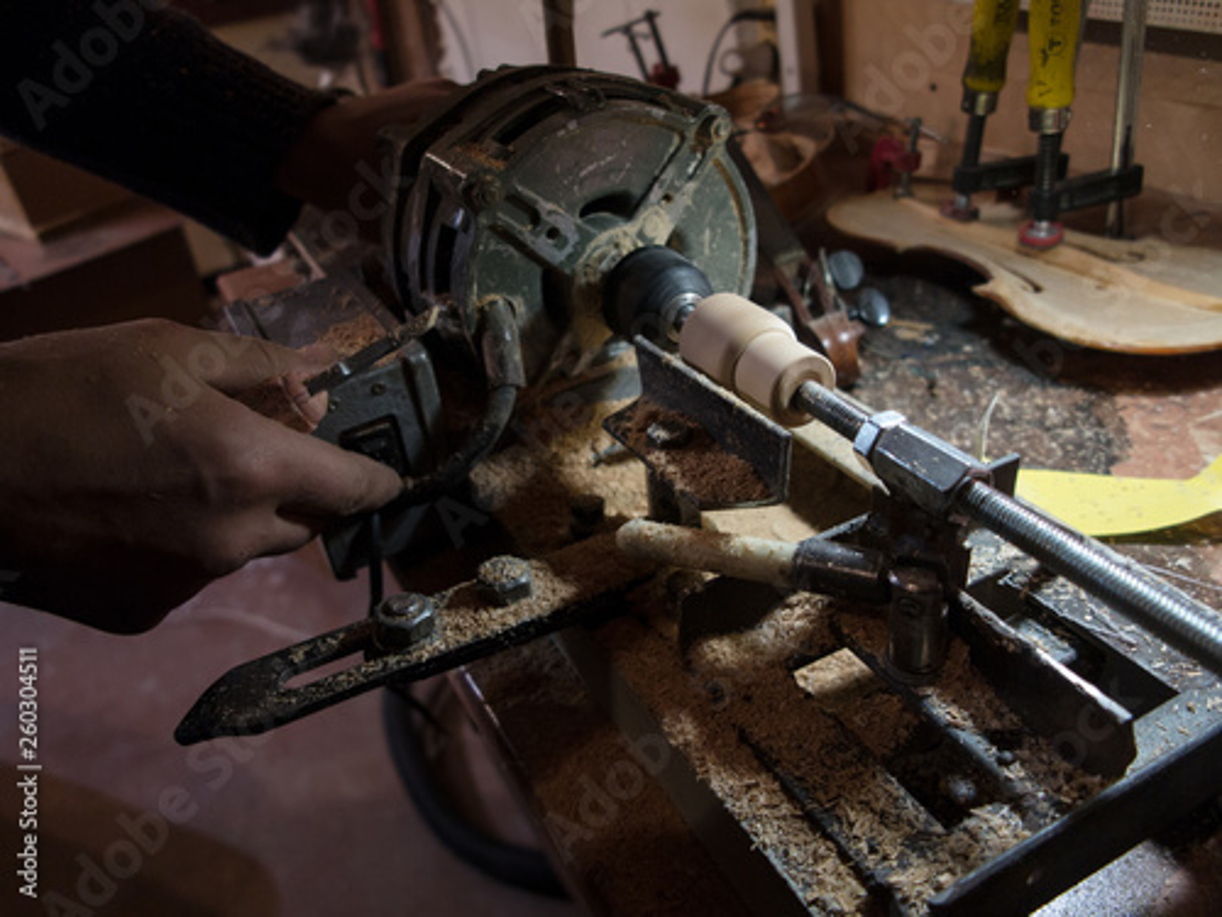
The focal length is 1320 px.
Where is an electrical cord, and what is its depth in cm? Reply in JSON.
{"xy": [446, 815], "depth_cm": 83.8}
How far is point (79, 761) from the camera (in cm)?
90.3
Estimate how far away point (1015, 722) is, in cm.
46.7
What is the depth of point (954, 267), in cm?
78.7
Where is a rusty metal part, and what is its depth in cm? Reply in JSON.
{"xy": [438, 654], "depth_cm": 51.1}
